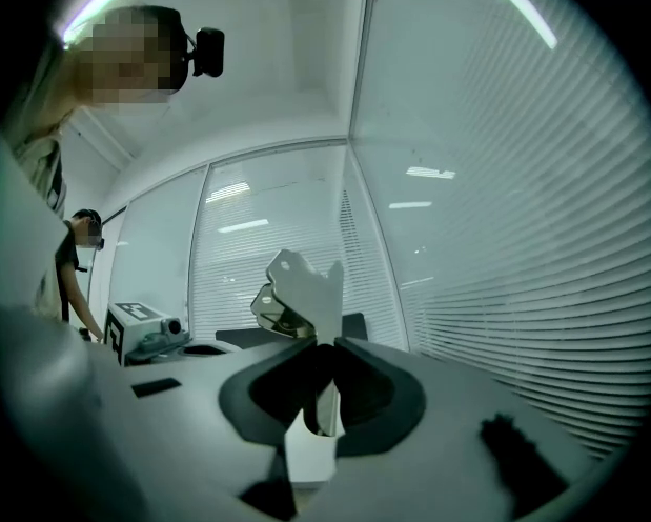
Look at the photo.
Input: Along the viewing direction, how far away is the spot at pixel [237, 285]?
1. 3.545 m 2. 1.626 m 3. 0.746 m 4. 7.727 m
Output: 3
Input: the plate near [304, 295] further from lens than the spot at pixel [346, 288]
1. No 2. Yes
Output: 1
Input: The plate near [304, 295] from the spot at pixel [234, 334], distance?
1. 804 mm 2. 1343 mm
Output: 1
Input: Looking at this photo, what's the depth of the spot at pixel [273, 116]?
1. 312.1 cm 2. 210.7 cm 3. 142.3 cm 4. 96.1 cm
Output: 4
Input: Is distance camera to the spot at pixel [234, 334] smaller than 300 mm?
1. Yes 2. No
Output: 2
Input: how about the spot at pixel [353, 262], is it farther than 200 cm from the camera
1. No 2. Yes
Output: 1
